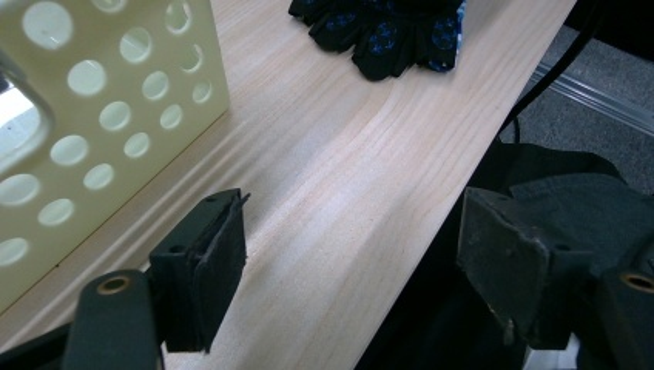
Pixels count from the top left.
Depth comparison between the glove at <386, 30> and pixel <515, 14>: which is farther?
pixel <515, 14>
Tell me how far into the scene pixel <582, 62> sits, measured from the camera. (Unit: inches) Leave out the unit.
52.2
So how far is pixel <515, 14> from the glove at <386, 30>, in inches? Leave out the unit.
3.5
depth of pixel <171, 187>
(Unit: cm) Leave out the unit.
12.8
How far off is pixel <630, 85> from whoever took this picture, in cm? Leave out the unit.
128.0
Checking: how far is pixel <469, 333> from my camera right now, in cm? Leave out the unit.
20.4
